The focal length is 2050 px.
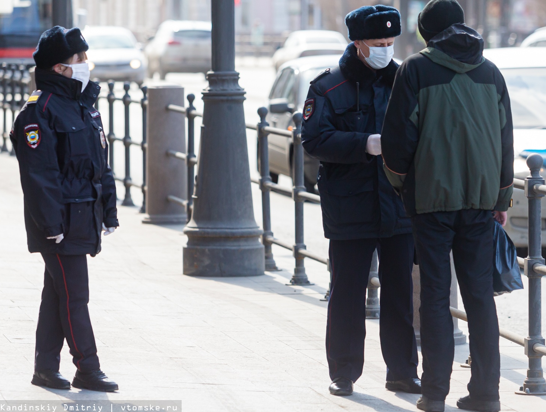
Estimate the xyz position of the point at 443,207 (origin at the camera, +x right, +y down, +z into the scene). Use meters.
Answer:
(0.66, 0.01, 8.02)

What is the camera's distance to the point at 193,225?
14758 millimetres

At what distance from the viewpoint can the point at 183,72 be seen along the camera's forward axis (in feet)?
223

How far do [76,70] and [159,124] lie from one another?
10888mm

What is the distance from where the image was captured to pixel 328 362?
9055 millimetres

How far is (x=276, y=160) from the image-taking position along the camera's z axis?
79.5 feet

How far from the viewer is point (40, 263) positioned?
47.5ft

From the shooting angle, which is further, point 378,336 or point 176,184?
point 176,184

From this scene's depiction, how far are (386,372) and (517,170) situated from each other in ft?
19.8

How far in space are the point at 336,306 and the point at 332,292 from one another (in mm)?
66

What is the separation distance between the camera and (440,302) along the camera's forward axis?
27.2ft

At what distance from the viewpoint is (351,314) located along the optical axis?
8961 mm

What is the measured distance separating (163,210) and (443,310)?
11413mm

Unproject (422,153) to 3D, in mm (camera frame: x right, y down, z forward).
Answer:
(586, -204, 8046)

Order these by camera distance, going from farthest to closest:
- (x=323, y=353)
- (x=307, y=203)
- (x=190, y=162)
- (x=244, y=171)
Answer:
1. (x=307, y=203)
2. (x=190, y=162)
3. (x=244, y=171)
4. (x=323, y=353)

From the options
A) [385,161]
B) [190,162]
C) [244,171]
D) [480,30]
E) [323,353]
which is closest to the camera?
[385,161]

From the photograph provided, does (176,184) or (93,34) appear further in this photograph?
(93,34)

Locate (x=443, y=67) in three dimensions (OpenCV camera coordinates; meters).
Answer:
(0.66, -0.54, 7.97)

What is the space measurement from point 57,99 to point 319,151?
3.72 feet

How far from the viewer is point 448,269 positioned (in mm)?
8289

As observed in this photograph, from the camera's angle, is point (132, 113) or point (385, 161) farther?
point (132, 113)

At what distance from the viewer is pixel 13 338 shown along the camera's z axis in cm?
1030

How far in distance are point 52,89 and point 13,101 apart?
21.7 m
